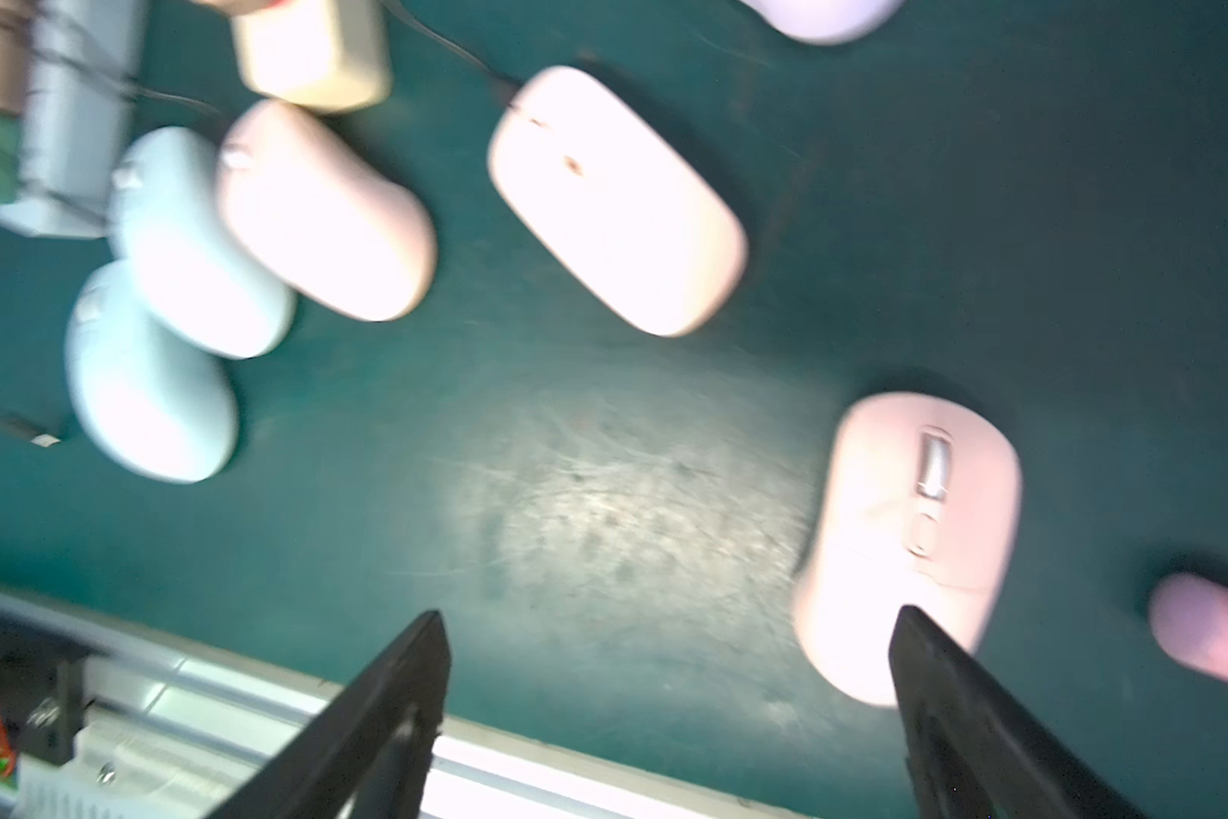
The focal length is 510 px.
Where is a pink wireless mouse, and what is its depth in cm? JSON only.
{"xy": [919, 515], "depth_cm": 16.9}
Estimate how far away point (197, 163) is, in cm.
23.6
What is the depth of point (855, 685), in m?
0.180
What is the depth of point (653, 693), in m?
0.224
